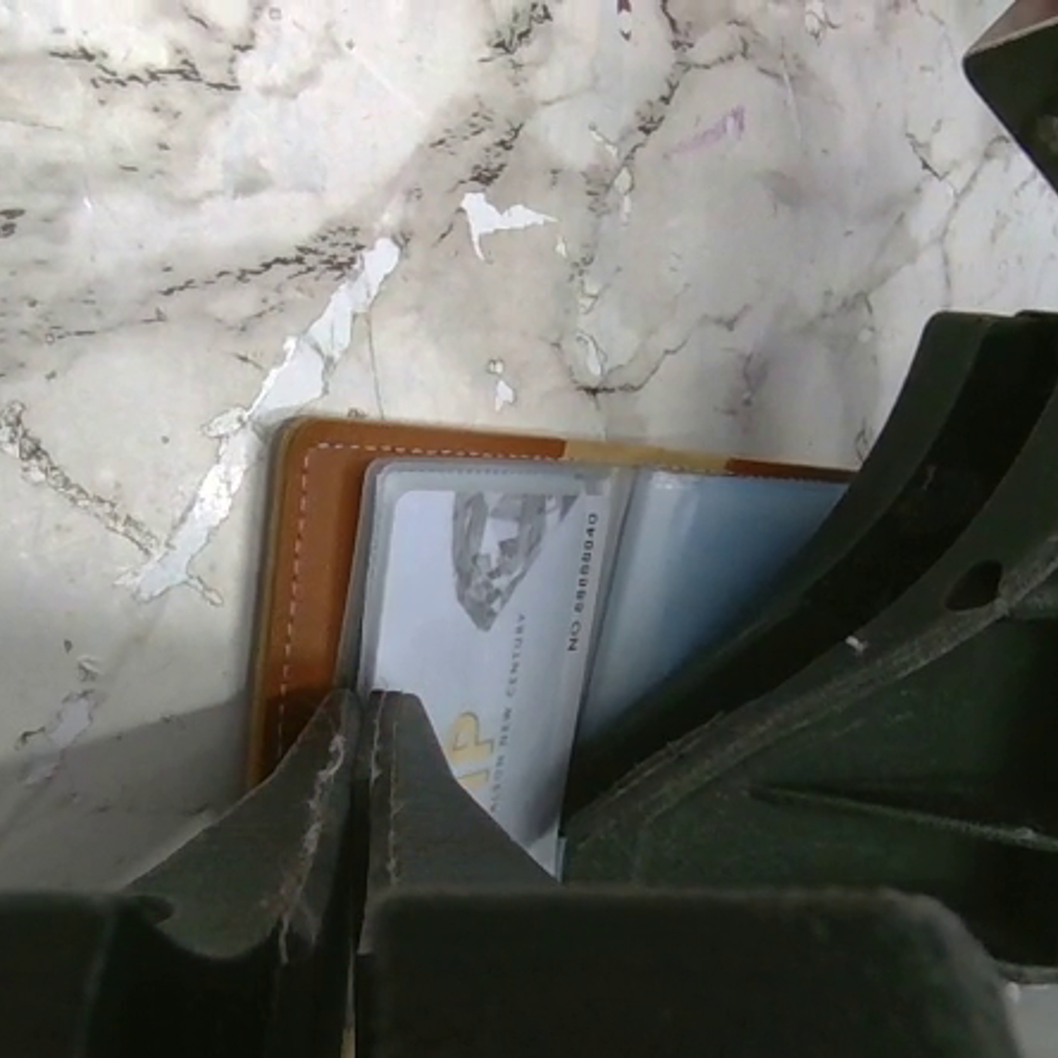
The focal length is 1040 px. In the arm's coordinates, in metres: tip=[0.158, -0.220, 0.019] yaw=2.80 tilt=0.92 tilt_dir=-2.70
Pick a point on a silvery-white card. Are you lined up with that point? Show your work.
Silvery-white card: pixel (494, 534)
Spot straight below the gripper: (331, 695)
Gap right in the image: about 0.026 m
Gap up in the image: about 0.022 m
Image right, in the arm's axes = (cos(yaw), sin(yaw)) = (cos(2.80), sin(2.80)) = (-0.942, 0.335)
Image up, in the arm's axes = (-sin(yaw), cos(yaw)) = (-0.335, -0.942)
Move = gap right * image right + gap up * image up = 0.026 * (-0.942, 0.335) + 0.022 * (-0.335, -0.942) = (-0.032, -0.012) m
New position = tip + move = (0.158, -0.220) + (-0.032, -0.012) = (0.126, -0.232) m
Distance to move = sqrt((-0.032)^2 + (-0.012)^2) = 0.034 m
Lined up (within 0.02 m)? 0.034 >= 0.02, so no
